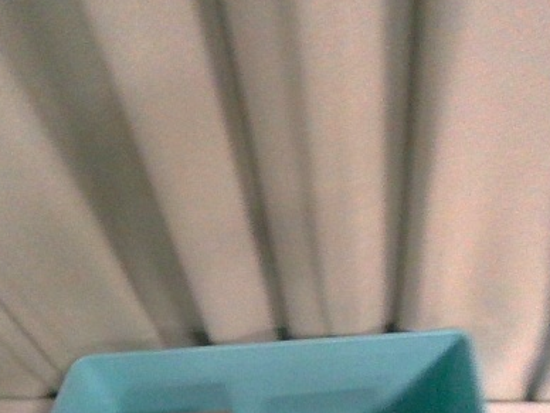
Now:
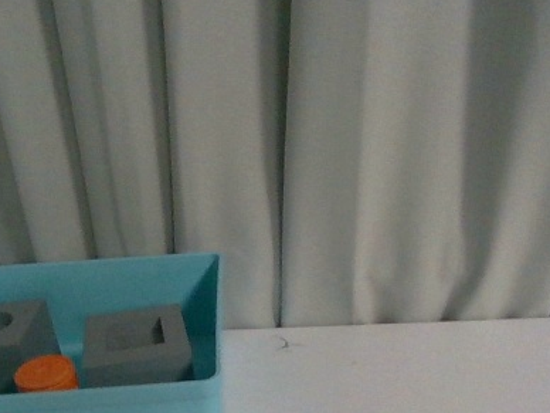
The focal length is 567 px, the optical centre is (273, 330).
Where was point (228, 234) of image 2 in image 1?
[483, 305]
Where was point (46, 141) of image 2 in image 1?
[219, 203]
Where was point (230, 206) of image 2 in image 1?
[493, 272]
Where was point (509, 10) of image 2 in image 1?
out of view
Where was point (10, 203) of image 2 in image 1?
[172, 267]
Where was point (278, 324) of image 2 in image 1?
[529, 396]
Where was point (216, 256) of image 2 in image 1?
[461, 335]
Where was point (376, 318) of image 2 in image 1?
out of view
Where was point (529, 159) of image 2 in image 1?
out of view
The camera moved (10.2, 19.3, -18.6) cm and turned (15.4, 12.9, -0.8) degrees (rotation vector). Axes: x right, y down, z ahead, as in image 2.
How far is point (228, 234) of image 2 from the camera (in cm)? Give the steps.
Match in image 1: (483, 305)
Lens distortion: small
With the camera's turn undone = (483, 305) rotated by (-15.4, -12.9, 0.8) degrees = (349, 459)
Shift in y = 459 - 234 = 225 px
Pixels from centre = 459 - 330 = 129 px
Depth = (focal length * move down - pixels from centre * move ahead) / shift = (567 * 19.3 - 129 * (-18.6)) / 225 = (10943.1 - (-2399.4)) / 225 = 13342.5 / 225 = 59.3 cm
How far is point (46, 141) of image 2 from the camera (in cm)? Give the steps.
Match in image 1: (219, 203)
Lens distortion: small
With the camera's turn undone = (219, 203) rotated by (-15.4, -12.9, 0.8) degrees = (88, 354)
Shift in y = 354 - 141 = 213 px
Pixels from centre = 354 - 330 = 24 px
Depth = (focal length * move down - pixels from centre * move ahead) / shift = (567 * 19.3 - 24 * (-18.6)) / 213 = (10943.1 - (-446.4)) / 213 = 11389.5 / 213 = 53.5 cm
